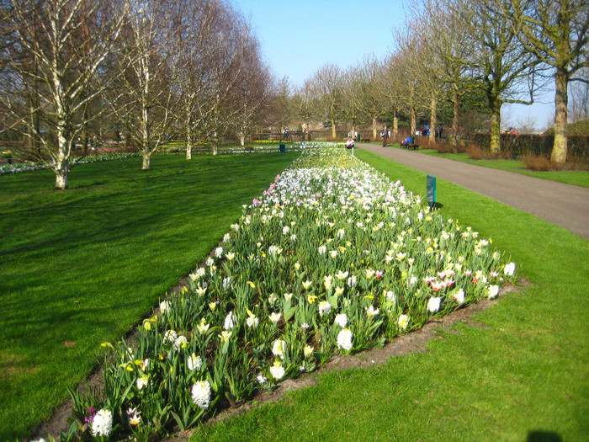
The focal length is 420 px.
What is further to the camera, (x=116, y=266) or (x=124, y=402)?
(x=116, y=266)

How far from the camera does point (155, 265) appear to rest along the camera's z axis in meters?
5.38

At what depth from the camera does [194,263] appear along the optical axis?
5410 millimetres

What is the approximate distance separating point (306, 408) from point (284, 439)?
11.5 inches

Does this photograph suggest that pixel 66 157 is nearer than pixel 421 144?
Yes

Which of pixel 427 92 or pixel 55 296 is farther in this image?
pixel 427 92

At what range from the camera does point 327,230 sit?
5.84 metres

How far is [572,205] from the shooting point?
943cm

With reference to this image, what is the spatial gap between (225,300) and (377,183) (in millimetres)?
6334

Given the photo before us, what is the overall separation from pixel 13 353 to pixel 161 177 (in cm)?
1268

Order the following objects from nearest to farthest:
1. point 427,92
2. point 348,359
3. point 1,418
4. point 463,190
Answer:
point 1,418
point 348,359
point 463,190
point 427,92

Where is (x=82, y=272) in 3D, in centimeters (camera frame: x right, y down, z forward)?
(-256, 62, 512)

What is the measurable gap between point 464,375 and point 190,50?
19473 mm

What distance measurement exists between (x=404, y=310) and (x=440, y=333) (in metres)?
0.42

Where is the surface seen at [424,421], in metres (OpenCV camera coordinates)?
(0.77, 1.19, 2.52)

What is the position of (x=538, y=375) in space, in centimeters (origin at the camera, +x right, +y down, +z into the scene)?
(170, 107, 294)

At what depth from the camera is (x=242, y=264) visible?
4.46 m

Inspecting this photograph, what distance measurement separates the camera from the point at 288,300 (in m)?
3.47

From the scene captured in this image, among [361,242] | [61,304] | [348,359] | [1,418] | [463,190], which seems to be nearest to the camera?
[1,418]

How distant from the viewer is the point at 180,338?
285 centimetres

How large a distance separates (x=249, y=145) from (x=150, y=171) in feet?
92.2

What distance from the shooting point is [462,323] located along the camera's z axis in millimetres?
3789

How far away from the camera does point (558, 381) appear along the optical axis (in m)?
2.86
